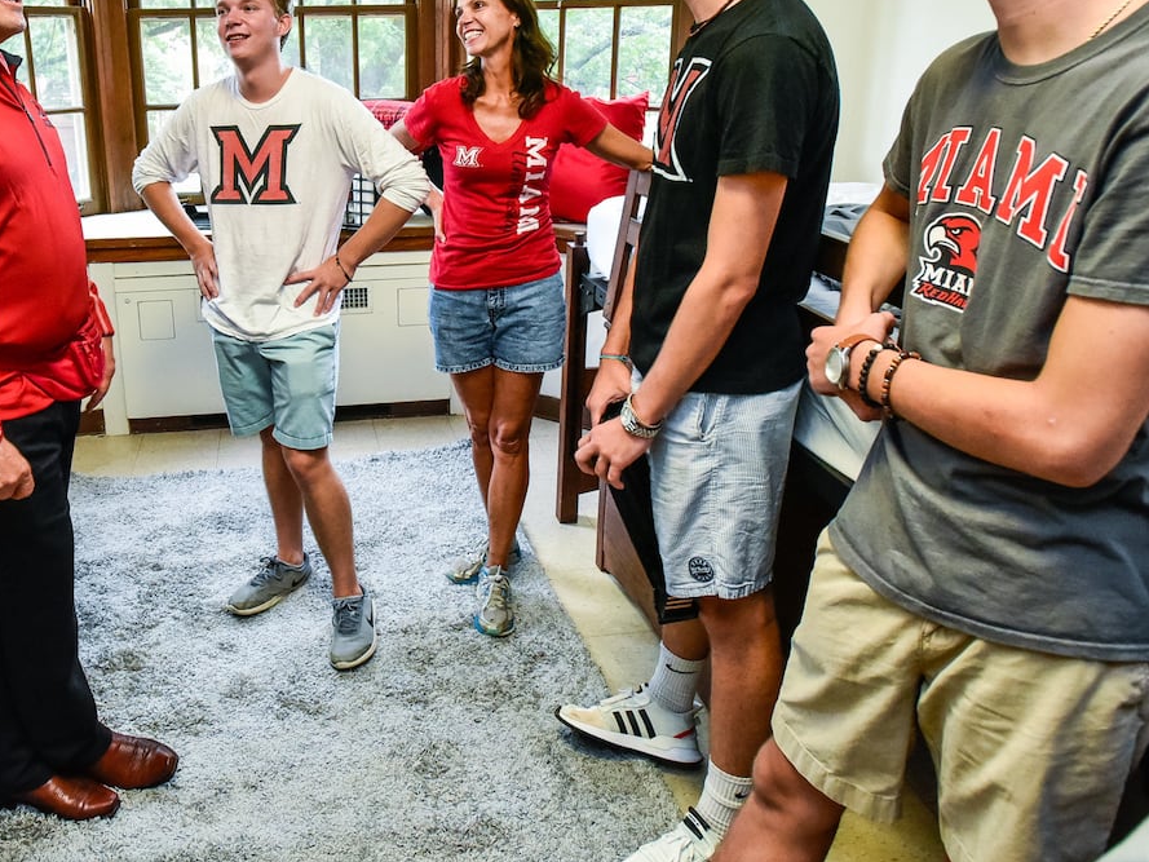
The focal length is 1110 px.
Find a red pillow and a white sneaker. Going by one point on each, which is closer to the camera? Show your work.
Red pillow: pixel (592, 169), depth: about 314.8 cm
White sneaker: pixel (637, 726), depth: about 200.0 cm
Compare the depths: 200.0 < 314.8
Answer: white sneaker
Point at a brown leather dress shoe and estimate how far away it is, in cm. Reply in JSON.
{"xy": [73, 799], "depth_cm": 187.8}
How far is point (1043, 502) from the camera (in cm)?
117.9
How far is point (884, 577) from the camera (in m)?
1.291
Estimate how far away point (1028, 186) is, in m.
1.184
